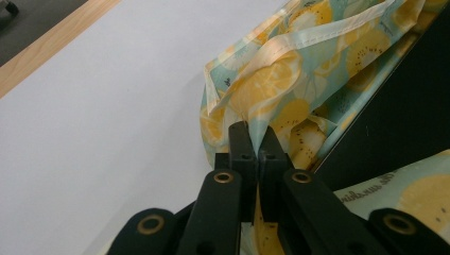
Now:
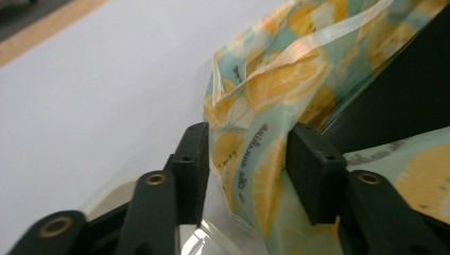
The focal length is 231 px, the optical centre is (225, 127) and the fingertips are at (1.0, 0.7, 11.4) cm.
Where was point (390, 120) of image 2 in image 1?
[379, 157]
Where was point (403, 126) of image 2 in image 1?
[393, 163]
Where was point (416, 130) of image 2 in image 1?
[402, 162]
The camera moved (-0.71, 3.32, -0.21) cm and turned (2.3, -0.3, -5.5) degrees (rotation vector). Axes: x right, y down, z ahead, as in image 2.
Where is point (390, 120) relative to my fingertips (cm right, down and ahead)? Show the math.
Same point in image 1: (379, 157)
Lens distortion: small
Without the rotation = (379, 157) rotated by (-2.3, 0.3, 5.5) degrees = (378, 181)
Shift in y = 181 - 120 = 61 px
Pixels from centre = 181 - 127 = 54 px
Depth = (focal length · move down - pixels from centre · move ahead) / shift = (231 · 3.32 - 54 · (-0.21)) / 61 = (766.92 - (-11.34)) / 61 = 778.26 / 61 = 12.8 cm
Right of the camera = (x - centre x) · depth / focal length = (390 - 225) · 12.8 / 231 = 9.1 cm
Down from the camera = (y - centre y) · depth / focal length = (120 - 127) · 12.8 / 231 = -0.4 cm
From the fingertips = (right, down, depth) - fingertips = (9.1, -0.4, 12.8) - (1.0, 0.7, 11.4) = (8.1, -1.1, 1.4) cm
Between the fingers? no
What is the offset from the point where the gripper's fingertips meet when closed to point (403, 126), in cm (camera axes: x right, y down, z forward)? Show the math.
Same point in image 1: (393, 163)
Lens distortion: small
Without the rotation = (393, 163) rotated by (-2.3, 0.3, 5.5) degrees = (392, 189)
Shift in y = 189 - 126 = 63 px
Pixels from centre = 189 - 127 = 62 px
Depth = (focal length · move down - pixels from centre · move ahead) / shift = (231 · 3.32 - 62 · (-0.21)) / 63 = (766.92 - (-13.02)) / 63 = 779.94 / 63 = 12.4 cm
Right of the camera ≈ 9.7 cm
Down from the camera ≈ 0.0 cm
From the fingertips = (right, down, depth) - fingertips = (9.7, 0.0, 12.4) - (1.0, 0.7, 11.4) = (8.7, -0.7, 1.0) cm
Between the fingers? no
